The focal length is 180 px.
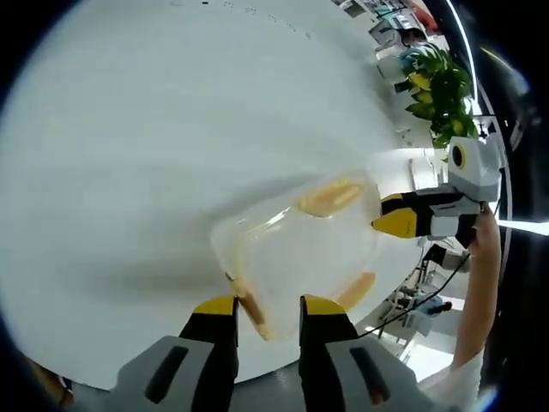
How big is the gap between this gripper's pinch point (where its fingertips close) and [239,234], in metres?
0.051

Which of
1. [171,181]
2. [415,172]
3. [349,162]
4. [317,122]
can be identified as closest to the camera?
[171,181]

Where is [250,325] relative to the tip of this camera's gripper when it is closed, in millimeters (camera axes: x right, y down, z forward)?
(-22, 74, 46)

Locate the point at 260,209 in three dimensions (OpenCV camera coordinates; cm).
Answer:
(-1.2, -0.2, 16.8)

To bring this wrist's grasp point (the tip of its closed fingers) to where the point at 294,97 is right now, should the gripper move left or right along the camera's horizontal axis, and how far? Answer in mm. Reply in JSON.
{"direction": "right", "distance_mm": 29}

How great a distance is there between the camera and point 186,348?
0.050 meters

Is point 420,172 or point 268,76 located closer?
point 268,76

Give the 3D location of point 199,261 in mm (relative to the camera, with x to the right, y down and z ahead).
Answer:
(-63, 42, 143)

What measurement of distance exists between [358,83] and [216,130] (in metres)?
0.328

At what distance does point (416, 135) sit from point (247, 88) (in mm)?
497

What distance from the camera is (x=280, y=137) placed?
7.09 inches

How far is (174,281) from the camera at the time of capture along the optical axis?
131mm

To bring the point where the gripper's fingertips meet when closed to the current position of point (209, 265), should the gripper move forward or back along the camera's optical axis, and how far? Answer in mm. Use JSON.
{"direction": "forward", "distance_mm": 24}

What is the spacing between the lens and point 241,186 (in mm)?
161

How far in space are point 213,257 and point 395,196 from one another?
22.2cm

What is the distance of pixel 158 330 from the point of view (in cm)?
11.9

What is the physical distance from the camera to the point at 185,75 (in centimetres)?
12.1

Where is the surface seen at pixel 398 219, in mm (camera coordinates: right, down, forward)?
(124, 7, 149)

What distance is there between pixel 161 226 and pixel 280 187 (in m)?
0.117

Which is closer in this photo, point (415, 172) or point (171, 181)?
point (171, 181)

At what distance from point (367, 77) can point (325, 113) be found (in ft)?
0.856

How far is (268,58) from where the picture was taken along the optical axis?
6.52 inches

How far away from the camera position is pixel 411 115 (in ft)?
1.140

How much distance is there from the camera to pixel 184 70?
11.9cm

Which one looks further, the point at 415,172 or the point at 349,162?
the point at 415,172

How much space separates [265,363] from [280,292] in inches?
4.97

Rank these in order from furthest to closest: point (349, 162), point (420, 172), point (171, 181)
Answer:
1. point (420, 172)
2. point (349, 162)
3. point (171, 181)
